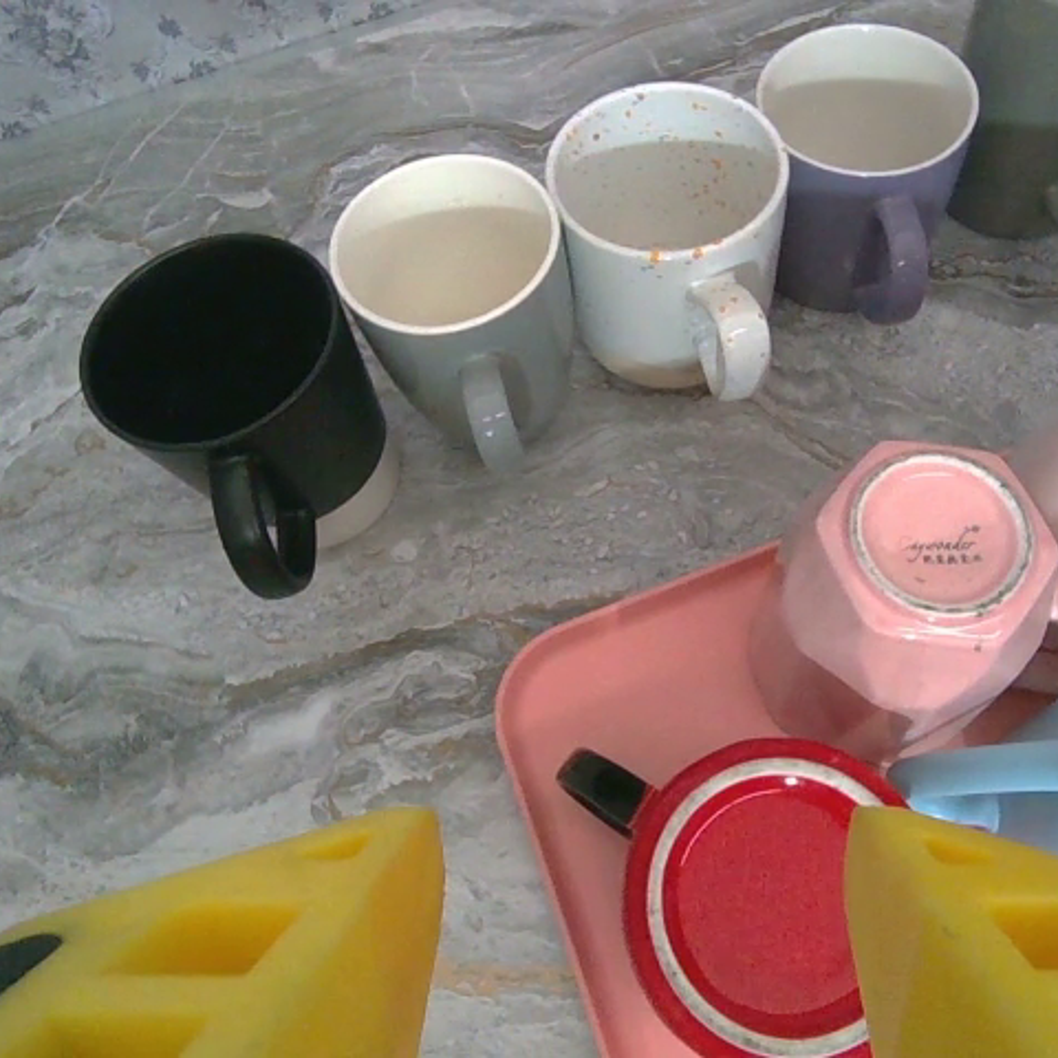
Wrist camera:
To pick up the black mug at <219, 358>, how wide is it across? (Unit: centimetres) Approximately 8 centimetres.
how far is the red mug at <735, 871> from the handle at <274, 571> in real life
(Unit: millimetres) The distance is about 171 millimetres.
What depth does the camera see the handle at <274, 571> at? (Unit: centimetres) Looks like 28 centimetres.
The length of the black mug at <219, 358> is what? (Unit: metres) Roughly 0.12 metres.
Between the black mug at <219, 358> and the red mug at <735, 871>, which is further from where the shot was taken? That would be the black mug.
